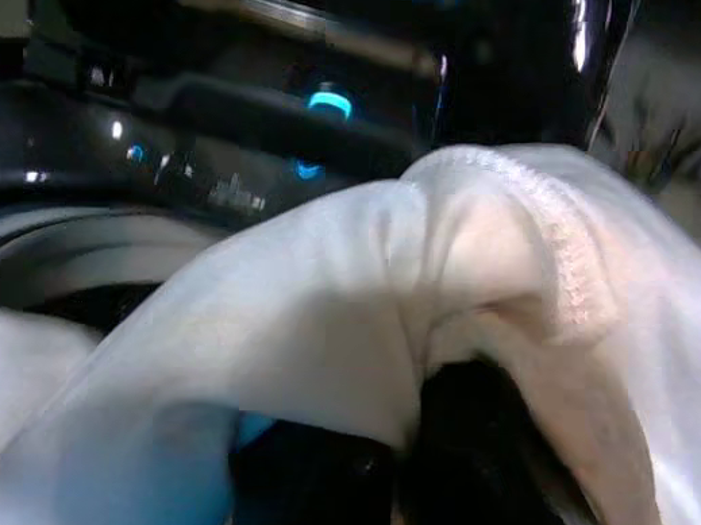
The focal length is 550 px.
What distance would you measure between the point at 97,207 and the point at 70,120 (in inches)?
3.24

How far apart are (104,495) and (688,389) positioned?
0.088 metres

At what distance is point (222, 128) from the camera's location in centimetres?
49.6

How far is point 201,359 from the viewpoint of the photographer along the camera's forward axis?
2.64 inches

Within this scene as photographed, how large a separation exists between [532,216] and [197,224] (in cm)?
48.0

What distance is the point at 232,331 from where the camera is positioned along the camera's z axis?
0.222ft

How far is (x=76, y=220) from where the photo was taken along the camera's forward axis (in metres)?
0.495

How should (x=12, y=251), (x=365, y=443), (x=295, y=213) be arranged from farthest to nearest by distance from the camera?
(x=12, y=251) → (x=295, y=213) → (x=365, y=443)

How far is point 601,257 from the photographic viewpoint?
87mm

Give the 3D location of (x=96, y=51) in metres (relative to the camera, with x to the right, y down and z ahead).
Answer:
(-0.227, -0.188, 0.474)

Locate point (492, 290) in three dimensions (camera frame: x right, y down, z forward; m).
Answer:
(0.020, 0.004, 0.080)

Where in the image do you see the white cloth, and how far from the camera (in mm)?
[297,328], 69 mm

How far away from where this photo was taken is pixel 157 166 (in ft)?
1.679

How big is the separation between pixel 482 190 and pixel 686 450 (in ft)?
0.168

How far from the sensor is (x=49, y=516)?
0.063 m

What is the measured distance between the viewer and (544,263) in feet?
0.271

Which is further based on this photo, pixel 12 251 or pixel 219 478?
pixel 12 251
